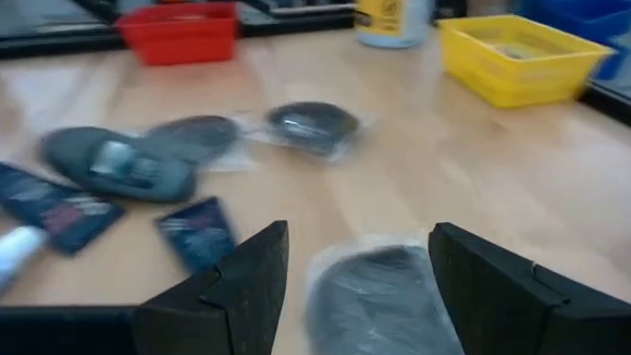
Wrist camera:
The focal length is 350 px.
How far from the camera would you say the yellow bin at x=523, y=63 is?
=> 13.0 in
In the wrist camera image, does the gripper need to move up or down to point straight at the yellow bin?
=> up
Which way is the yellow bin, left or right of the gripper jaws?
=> right
